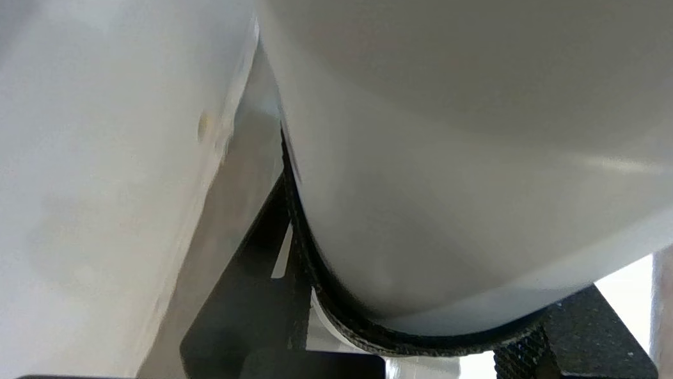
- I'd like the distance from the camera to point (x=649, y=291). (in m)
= 0.268
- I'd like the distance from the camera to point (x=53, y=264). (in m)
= 0.219
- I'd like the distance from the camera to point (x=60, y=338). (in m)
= 0.218
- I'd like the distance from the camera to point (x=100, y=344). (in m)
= 0.226
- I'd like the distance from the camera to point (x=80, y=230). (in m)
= 0.226
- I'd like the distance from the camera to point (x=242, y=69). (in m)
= 0.281
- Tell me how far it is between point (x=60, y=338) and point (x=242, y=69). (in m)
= 0.187
